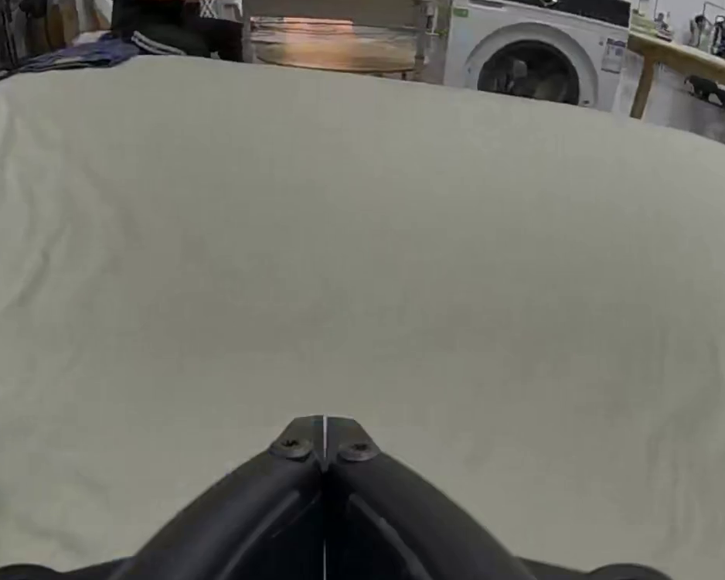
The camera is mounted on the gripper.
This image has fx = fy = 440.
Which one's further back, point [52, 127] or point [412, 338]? Point [52, 127]
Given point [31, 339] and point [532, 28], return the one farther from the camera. Point [532, 28]
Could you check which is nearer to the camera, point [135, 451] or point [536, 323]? Point [135, 451]
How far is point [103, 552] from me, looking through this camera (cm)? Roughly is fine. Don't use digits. Seventeen centimetres
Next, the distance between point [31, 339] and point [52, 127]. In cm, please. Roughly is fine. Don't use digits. Forty-six centimetres
